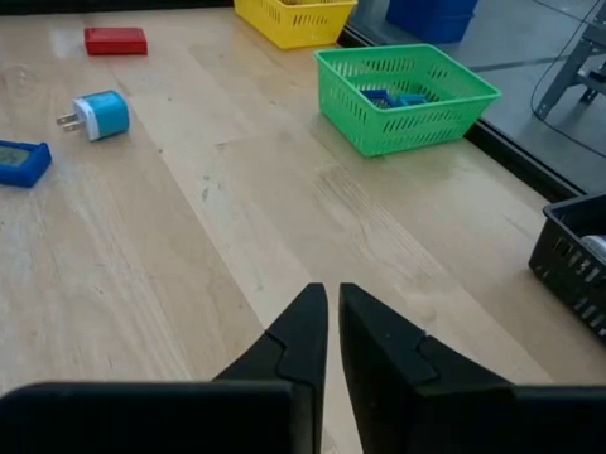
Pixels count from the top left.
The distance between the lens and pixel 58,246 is 10 inches.
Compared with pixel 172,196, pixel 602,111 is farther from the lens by 90 inches.
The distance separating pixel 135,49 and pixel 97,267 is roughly 12 inches.
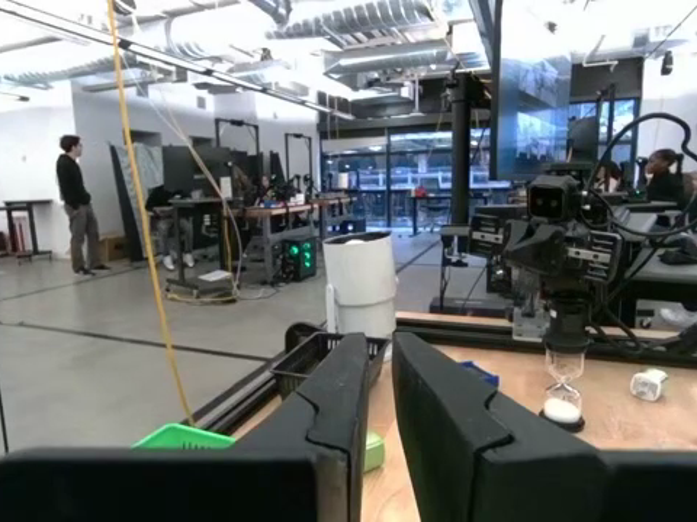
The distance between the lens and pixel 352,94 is 214 inches.
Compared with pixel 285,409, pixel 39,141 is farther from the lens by 218 inches.
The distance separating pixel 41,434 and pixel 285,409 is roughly 97 inches.
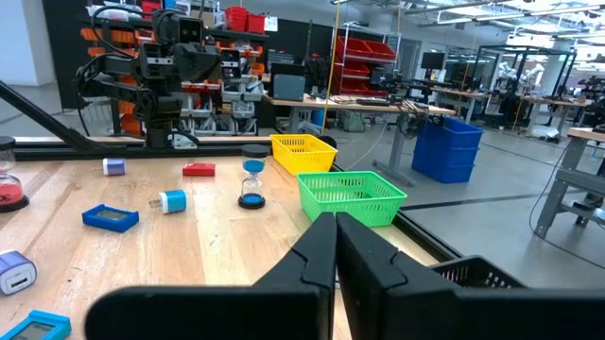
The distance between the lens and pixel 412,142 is 153 inches.
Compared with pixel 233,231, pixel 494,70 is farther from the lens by 179 inches.
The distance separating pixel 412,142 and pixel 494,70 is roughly 96 inches.
